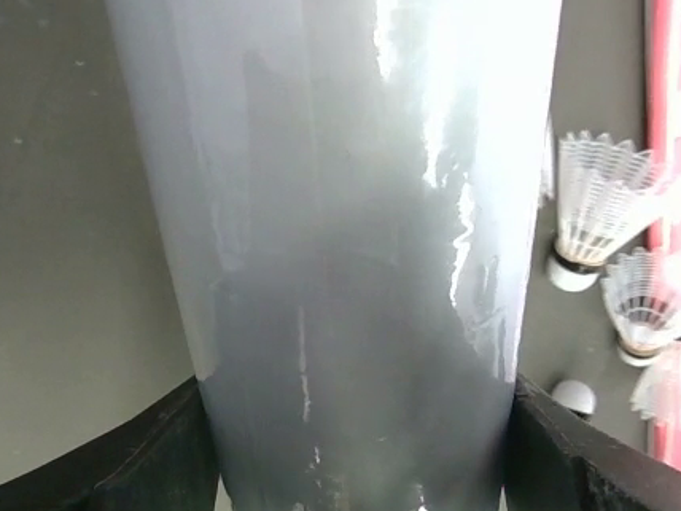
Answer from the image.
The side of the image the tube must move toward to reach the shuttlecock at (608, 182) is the right.
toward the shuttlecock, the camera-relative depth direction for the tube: farther
